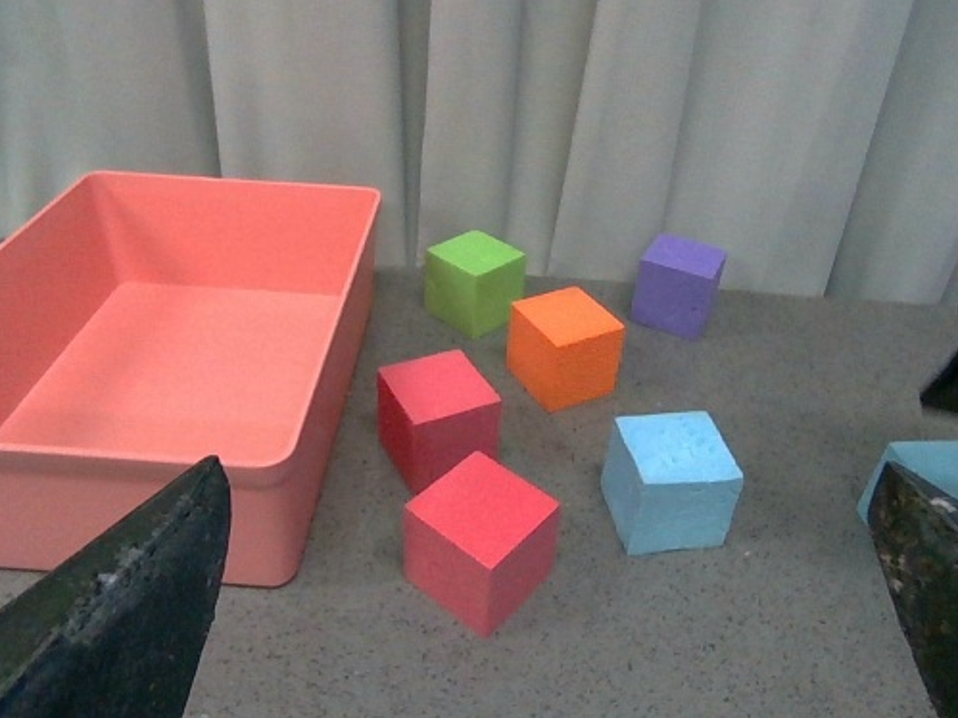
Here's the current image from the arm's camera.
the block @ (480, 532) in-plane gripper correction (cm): left: 0.6 / down: 20.7
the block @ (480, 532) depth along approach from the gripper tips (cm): 20.8
